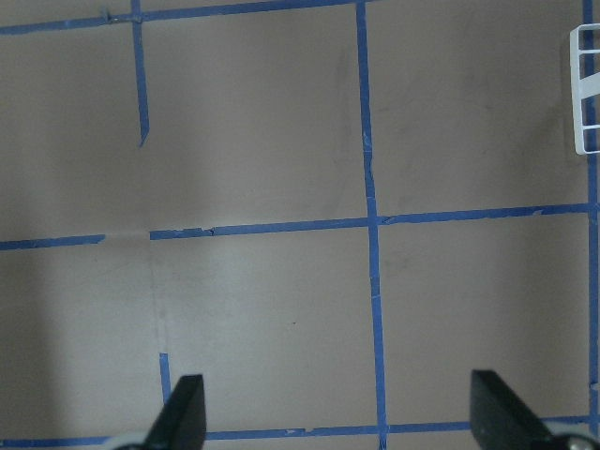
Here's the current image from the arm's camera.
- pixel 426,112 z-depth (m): 0.470
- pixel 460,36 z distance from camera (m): 0.462
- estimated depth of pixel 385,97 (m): 0.470
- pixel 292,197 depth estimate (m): 0.483
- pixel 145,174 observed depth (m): 0.488
